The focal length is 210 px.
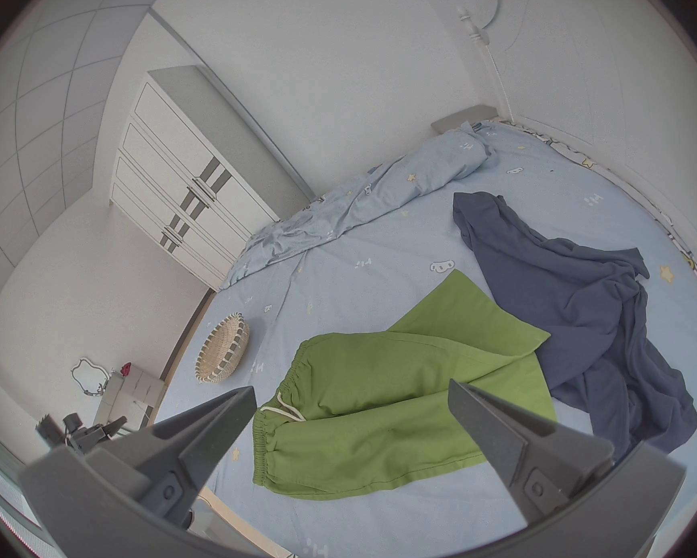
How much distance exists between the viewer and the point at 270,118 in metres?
1.345

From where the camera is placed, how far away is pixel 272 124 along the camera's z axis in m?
1.380

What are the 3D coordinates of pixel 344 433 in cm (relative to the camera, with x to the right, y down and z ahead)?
(-0.6, 22.8, 26.3)

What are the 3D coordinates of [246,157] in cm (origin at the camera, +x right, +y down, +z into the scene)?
(-74.0, -89.5, 130.6)

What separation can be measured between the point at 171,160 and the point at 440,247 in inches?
72.99

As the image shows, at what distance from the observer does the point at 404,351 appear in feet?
0.976

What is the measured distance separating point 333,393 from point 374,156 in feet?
5.466

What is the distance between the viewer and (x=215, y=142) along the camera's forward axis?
3.545 feet

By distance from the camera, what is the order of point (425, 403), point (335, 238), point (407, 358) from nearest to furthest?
point (425, 403), point (407, 358), point (335, 238)

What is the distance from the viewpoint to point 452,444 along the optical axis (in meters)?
0.211

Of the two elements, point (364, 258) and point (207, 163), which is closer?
point (364, 258)

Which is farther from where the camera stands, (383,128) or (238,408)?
(383,128)

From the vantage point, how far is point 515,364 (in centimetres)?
21.1

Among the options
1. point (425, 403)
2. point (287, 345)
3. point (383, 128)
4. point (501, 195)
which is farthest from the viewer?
point (383, 128)

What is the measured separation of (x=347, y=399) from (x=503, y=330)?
26.2 cm

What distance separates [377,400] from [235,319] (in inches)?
25.35

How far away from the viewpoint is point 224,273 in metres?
2.036

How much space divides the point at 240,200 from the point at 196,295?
2737mm

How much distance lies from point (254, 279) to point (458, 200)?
3.180 ft

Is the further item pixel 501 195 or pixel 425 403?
pixel 501 195

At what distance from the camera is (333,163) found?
1590 mm

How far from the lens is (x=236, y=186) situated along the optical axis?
4.213 ft

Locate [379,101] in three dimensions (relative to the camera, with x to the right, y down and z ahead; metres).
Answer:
(0.219, -1.246, 1.187)
